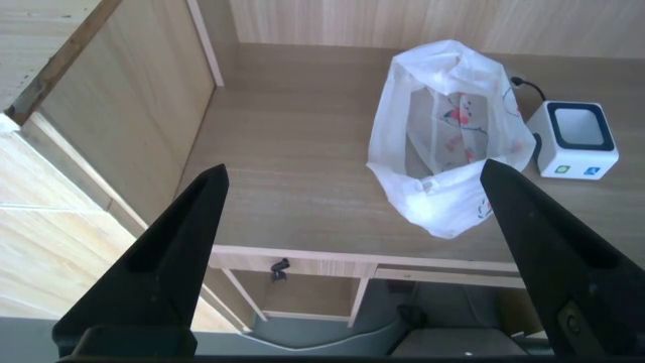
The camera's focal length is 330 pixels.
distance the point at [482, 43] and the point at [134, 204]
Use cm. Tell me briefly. The straight-line distance between the point at [482, 43] and the point at [134, 204] is 71.0cm.
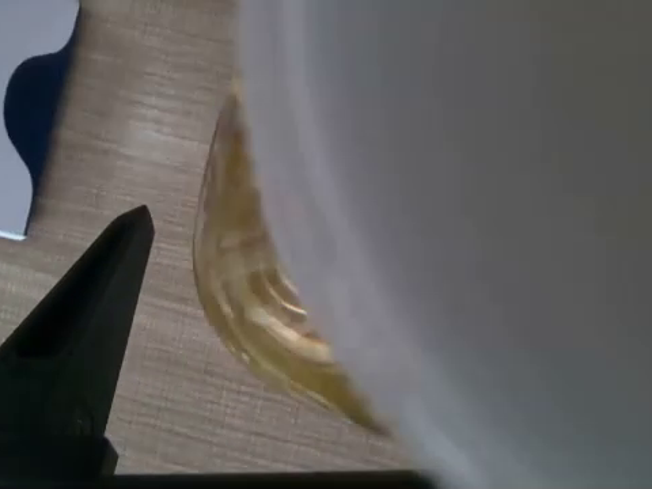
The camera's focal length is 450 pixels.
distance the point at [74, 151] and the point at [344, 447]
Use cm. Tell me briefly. The straight-line distance between the point at [74, 151] and the point at [344, 447] is 17.5cm.
